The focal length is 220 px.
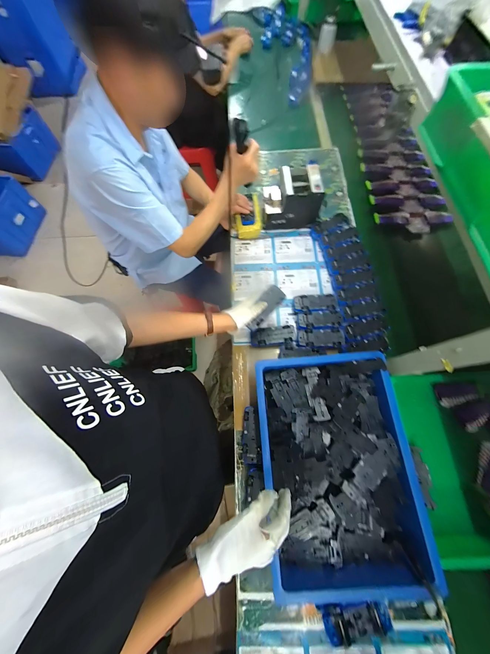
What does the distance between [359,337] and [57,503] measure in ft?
2.13

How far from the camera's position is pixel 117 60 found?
0.45 metres

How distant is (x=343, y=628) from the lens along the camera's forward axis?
45.8 cm

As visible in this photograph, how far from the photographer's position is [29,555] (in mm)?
134

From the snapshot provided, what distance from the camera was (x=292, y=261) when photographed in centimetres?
74.6

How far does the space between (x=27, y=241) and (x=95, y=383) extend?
2.20m

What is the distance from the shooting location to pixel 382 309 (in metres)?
0.63

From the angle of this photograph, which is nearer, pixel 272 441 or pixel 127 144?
pixel 272 441

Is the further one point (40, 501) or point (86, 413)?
point (86, 413)

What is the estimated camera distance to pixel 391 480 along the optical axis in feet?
1.51

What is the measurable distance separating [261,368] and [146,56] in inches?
27.54

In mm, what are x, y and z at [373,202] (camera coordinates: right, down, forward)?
(468, -454, 790)

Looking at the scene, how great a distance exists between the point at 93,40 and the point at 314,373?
0.84m

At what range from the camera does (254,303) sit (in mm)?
545

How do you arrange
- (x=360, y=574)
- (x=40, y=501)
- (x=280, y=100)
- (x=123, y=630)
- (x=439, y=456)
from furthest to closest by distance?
1. (x=280, y=100)
2. (x=439, y=456)
3. (x=360, y=574)
4. (x=123, y=630)
5. (x=40, y=501)

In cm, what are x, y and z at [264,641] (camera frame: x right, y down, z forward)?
(4.2, 67.0, 46.3)

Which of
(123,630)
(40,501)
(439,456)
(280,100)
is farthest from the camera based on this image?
(280,100)

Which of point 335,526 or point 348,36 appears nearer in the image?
point 335,526

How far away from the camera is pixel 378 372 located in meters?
0.53

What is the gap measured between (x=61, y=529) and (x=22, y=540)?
1.9 cm

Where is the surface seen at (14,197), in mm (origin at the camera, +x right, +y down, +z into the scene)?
(-1715, -966, 1618)

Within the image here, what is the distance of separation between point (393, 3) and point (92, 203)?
1.07m

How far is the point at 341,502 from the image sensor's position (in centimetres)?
44.6
